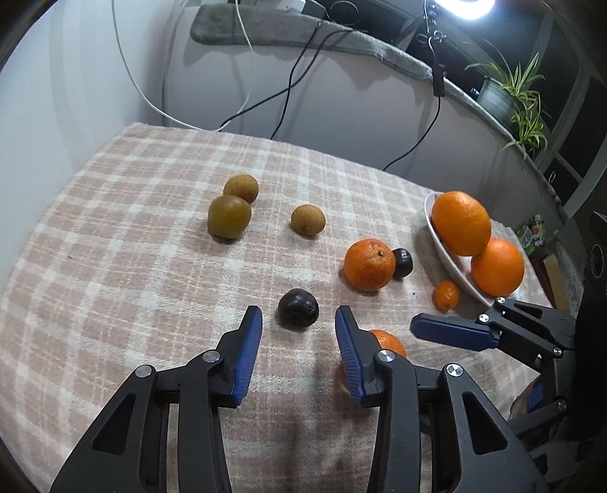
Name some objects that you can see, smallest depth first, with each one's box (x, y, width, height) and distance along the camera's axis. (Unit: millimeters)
1. black round fruit: [277, 288, 42, 41], 132 mm
2. green round fruit: [208, 195, 44, 44], 154 mm
3. black round fruit: [393, 248, 20, 30], 181 mm
4. white bowl: [424, 192, 71, 114], 221 mm

